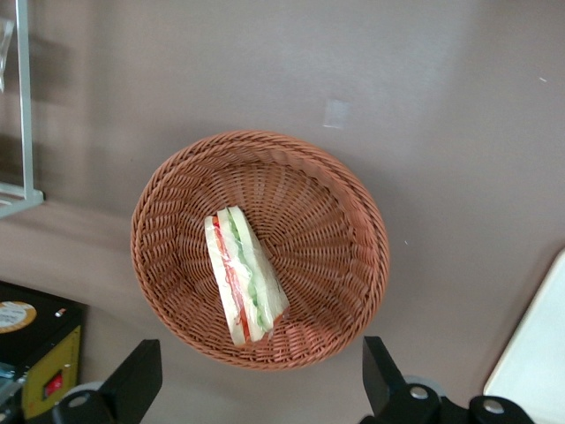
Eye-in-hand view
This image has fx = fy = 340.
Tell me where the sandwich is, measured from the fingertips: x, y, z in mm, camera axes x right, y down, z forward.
(-31, 9, 192)
